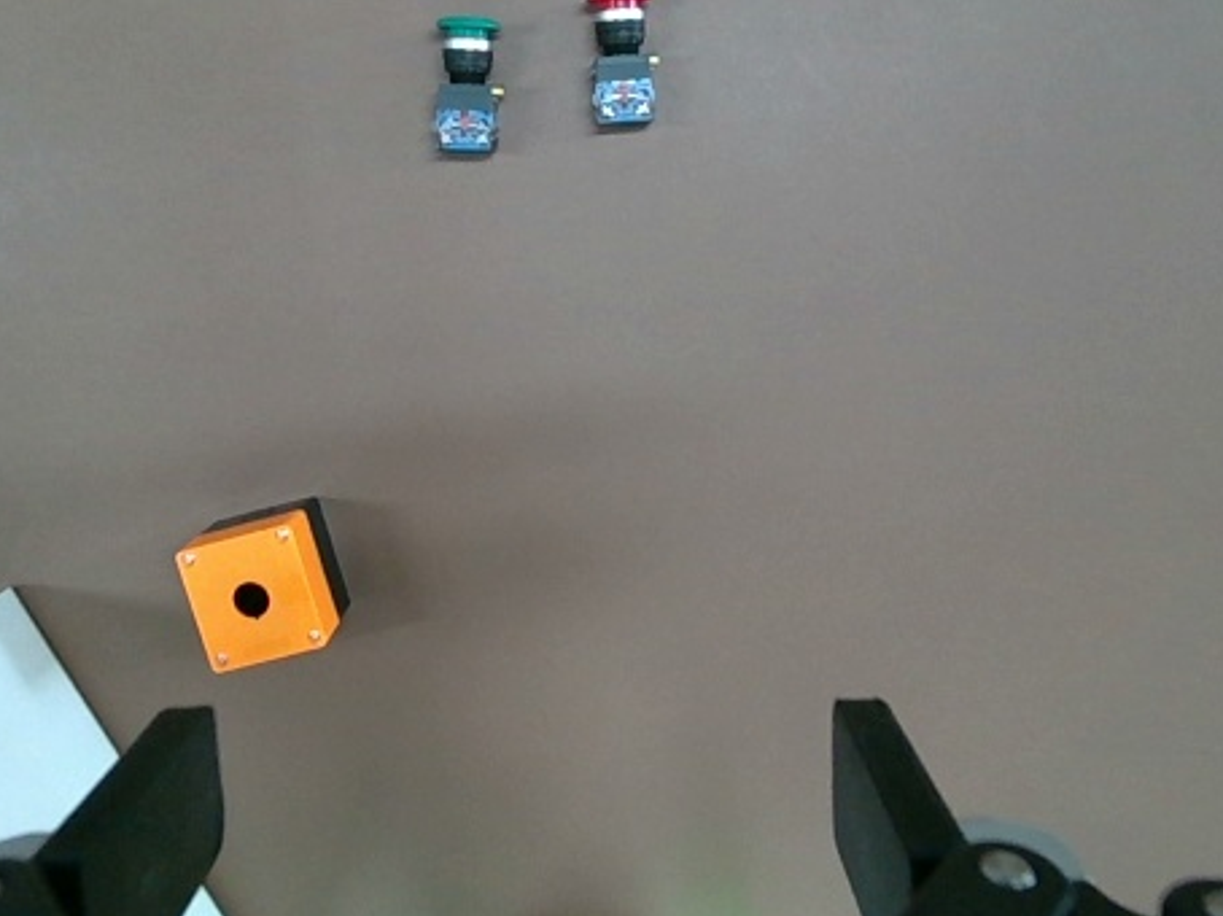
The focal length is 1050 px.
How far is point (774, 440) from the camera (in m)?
0.667
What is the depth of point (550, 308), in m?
0.657
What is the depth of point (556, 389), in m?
0.663
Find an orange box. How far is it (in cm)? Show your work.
Position in the image: (262, 580)
Opposite edges: (242, 514), (286, 656)
Apparent size = √((286 - 242)² + (656 - 514)²) = 149 px
Real size ≈ 8.9 cm
Depth = focal length × real size / apparent size = 1050 × 8.9 / 149 = 62.7 cm
